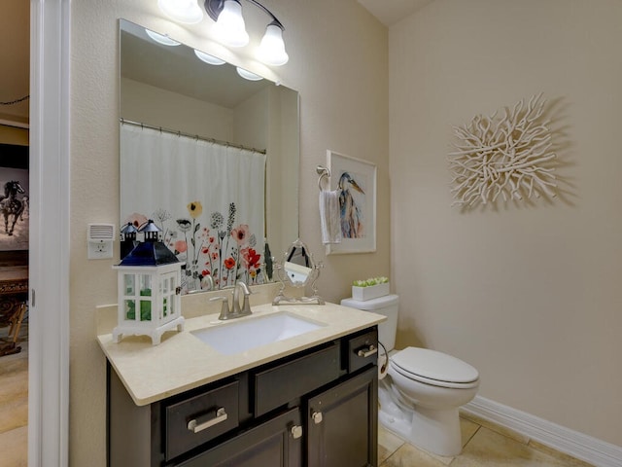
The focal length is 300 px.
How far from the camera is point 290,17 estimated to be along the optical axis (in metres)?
1.73

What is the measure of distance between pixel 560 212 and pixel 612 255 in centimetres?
31

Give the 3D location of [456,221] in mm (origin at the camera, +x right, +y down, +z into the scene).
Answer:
(993, -83, 2061)

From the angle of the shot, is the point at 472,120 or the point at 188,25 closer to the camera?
the point at 188,25

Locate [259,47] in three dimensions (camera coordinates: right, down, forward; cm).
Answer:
(-27, -98, 158)

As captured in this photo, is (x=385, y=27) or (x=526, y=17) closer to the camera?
(x=526, y=17)

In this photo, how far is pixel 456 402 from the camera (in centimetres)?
150

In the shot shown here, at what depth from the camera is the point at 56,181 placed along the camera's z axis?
100 cm

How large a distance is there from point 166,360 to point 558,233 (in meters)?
2.00

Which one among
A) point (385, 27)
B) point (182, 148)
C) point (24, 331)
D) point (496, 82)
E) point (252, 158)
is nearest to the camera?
point (182, 148)

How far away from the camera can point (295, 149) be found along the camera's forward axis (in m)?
1.73

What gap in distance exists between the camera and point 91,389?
42.1 inches

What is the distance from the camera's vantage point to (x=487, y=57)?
1.93 meters

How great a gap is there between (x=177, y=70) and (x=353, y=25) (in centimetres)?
140

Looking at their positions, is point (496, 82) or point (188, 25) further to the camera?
point (496, 82)

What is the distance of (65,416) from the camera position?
100cm

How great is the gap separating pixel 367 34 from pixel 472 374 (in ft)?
7.66

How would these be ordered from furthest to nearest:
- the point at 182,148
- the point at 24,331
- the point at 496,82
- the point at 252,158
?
the point at 24,331 > the point at 496,82 > the point at 252,158 > the point at 182,148

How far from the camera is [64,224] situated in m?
1.01

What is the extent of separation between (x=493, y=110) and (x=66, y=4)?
7.07 ft

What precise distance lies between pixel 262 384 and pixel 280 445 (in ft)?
0.74

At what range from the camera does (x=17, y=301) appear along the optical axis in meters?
2.90

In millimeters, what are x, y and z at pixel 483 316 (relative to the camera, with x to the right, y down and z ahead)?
(1115, 537, 1948)
